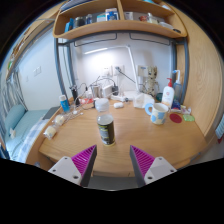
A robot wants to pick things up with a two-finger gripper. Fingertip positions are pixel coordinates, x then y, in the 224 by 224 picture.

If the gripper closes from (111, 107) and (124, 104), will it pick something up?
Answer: Yes

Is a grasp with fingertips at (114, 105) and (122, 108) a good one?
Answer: Yes

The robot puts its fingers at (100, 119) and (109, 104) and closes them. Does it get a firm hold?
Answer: Yes

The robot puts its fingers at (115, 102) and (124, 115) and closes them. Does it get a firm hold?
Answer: No

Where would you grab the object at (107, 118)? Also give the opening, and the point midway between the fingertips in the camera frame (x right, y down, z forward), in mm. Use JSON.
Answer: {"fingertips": [[92, 118], [110, 105]], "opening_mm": 79, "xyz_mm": [-27, -1, 238]}

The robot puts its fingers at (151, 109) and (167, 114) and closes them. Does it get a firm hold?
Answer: Yes

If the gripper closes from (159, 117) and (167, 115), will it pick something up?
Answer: No

